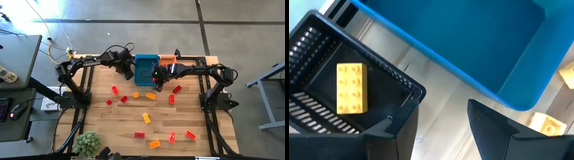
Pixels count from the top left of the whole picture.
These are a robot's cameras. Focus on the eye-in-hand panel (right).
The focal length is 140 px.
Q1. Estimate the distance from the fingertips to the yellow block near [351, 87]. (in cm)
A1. Roughly 13.6 cm.

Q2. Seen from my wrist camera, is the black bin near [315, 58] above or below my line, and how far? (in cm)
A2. Up by 2.1 cm.

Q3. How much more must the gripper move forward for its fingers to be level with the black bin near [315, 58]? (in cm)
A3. Roughly 8.9 cm.

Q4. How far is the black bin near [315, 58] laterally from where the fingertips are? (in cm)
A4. Left by 16.3 cm.

